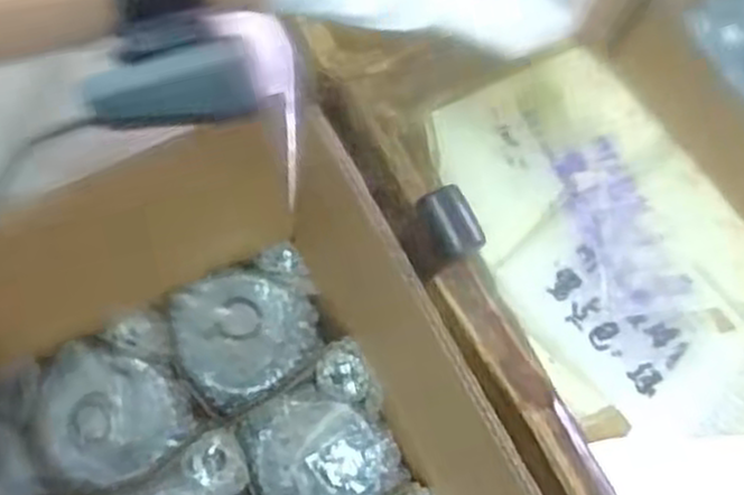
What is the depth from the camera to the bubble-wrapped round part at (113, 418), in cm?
60.4
